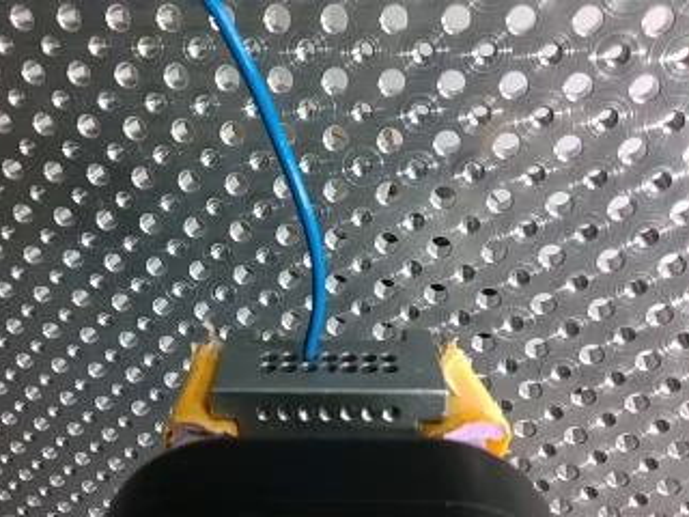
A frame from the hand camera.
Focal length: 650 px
lens-to-desk at column 22, row 216 distance	284 mm.
depth reading for point column 345, row 246	257 mm.
true distance point column 52, row 158 to the connector at column 328, row 373	202 mm.
the connector at column 328, row 373 distance to camera	114 mm.
camera depth of point column 22, row 451	352 mm.
